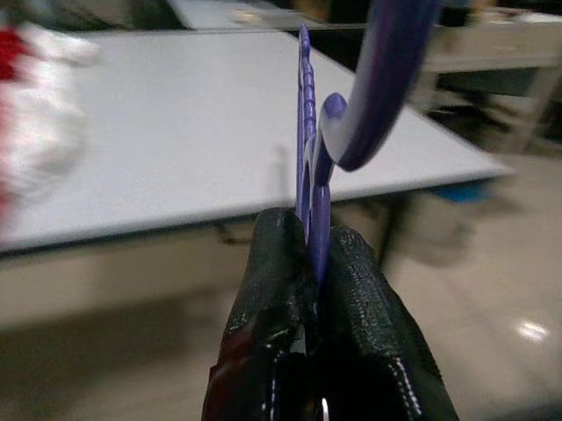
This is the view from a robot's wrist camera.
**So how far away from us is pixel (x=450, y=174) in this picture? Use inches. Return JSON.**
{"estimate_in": 13.9}

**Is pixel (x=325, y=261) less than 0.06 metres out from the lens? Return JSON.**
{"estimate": false}

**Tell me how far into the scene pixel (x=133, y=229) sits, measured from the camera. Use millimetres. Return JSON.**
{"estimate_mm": 262}

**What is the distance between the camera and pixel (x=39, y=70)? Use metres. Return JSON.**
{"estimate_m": 0.489}

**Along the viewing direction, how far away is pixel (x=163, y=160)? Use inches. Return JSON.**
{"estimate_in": 13.5}

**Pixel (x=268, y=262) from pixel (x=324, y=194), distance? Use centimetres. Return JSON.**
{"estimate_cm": 2.1}

